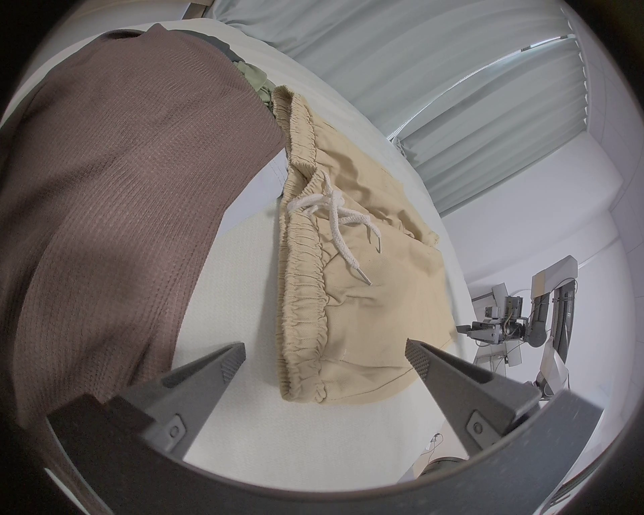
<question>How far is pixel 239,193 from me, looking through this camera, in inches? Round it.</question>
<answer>About 4 in.</answer>
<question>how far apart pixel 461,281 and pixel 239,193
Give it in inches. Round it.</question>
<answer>Around 38 in, point to point.</answer>
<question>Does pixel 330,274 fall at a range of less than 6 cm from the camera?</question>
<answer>no</answer>
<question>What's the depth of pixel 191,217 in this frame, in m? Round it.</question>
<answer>It's about 0.07 m away.</answer>
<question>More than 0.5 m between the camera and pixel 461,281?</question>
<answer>yes</answer>
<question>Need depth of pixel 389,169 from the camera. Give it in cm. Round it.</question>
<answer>That's 51 cm.</answer>
